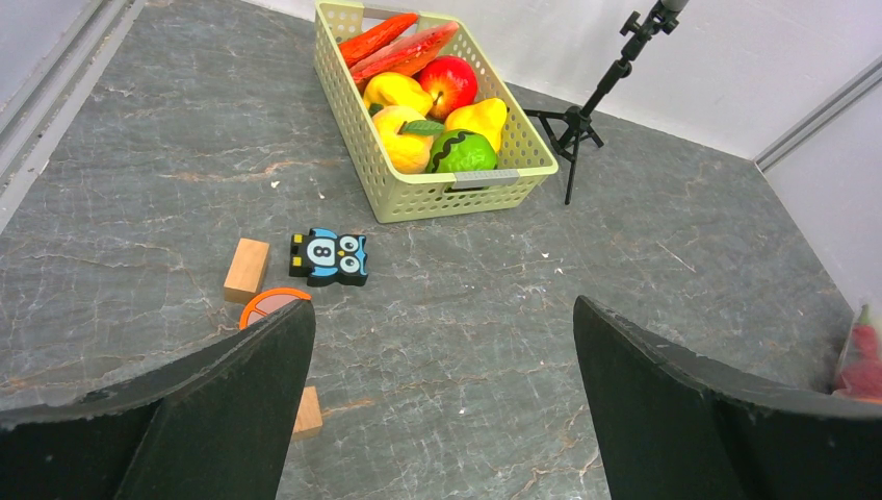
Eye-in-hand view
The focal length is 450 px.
[request] Need the wooden block at x=243, y=283's length. In centimeters, please.
[reply] 5.3 cm.
[request] Planning a pinch grasp: is the blue owl block at x=329, y=257 narrower than the 5 cm finger gap? (yes/no)
[reply] No.
[request] Along the viewing direction, how far away is the blue owl block at x=329, y=257 in centimeters?
[reply] 41.0 cm.
[request] What's nearer the camera in this picture, the wooden block at x=243, y=283 or the green lattice basket at x=426, y=195?
[reply] The wooden block.
[request] Could you tell me how far apart the wooden block at x=243, y=283 and the green lattice basket at x=426, y=195 really are in centimeters?
[reply] 19.1 cm.
